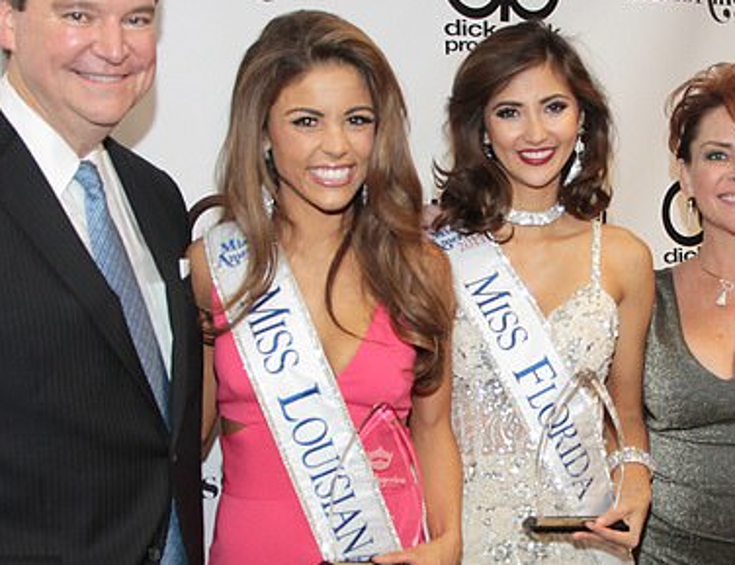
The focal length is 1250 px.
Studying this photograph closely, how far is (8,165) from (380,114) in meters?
0.60

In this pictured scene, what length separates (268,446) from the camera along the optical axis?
1884mm

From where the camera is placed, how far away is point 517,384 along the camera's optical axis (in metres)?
2.04

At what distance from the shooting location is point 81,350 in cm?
152

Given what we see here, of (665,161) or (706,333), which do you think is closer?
(706,333)

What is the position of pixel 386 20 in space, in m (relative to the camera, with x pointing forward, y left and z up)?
(2.44, -0.04, 0.51)

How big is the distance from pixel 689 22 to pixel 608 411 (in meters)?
1.15

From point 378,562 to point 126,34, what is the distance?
81cm

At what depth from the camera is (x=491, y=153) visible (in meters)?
2.15

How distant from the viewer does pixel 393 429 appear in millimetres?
1918

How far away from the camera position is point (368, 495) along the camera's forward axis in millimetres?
1882

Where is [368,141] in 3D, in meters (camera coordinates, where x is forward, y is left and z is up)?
(1.87, 0.00, 0.21)

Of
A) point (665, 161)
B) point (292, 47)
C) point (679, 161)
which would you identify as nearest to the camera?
point (292, 47)

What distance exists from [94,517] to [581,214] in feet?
3.28

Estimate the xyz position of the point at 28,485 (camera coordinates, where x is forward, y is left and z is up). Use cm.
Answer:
(150, 41, -25)

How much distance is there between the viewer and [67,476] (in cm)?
152

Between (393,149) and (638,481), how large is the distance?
71cm

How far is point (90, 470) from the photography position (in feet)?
5.06

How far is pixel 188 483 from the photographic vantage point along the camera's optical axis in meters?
1.70

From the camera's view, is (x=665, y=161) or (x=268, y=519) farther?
(x=665, y=161)

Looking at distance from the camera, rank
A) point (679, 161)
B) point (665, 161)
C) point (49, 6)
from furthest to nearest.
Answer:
point (665, 161) → point (679, 161) → point (49, 6)

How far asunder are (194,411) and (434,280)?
1.48 feet

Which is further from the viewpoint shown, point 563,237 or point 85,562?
point 563,237
